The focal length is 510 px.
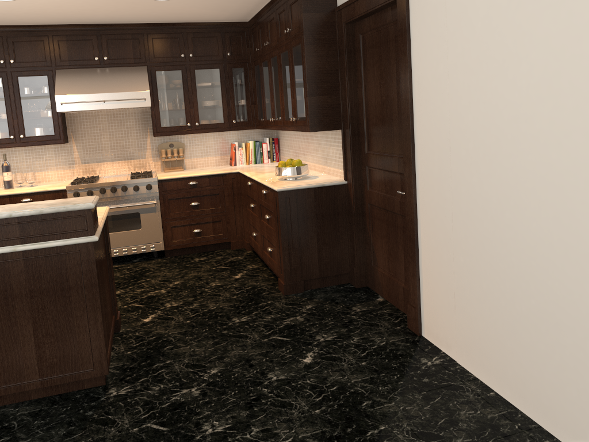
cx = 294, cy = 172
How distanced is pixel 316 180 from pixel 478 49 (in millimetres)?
2162

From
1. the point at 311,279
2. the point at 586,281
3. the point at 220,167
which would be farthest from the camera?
the point at 220,167

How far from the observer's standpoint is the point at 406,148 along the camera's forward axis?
3.28m

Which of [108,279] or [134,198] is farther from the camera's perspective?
[134,198]

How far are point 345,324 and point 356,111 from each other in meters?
1.67

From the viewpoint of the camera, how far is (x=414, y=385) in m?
2.76

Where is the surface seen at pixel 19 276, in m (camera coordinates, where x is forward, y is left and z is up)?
(2.73, 1.48, -0.56)

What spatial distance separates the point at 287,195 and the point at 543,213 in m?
2.28

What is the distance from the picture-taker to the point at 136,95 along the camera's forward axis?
5.37 m

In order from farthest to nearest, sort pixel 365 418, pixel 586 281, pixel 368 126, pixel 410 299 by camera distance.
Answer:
pixel 368 126
pixel 410 299
pixel 365 418
pixel 586 281

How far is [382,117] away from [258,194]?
1.65 meters

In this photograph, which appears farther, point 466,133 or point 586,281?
point 466,133

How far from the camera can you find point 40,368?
2.80 m

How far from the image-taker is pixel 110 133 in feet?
19.3

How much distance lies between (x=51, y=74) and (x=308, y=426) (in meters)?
4.55

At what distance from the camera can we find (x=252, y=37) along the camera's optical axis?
5.87 m

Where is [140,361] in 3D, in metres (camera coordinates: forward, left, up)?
(3.24, 0.98, -1.20)

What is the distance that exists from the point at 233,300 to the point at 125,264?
1848 millimetres

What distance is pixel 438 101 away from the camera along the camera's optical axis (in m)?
2.89

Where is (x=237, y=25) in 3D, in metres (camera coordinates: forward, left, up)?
(5.91, 0.66, 1.71)

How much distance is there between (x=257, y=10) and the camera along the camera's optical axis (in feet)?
17.4

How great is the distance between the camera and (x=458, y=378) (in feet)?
9.17

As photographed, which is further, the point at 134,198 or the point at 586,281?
the point at 134,198
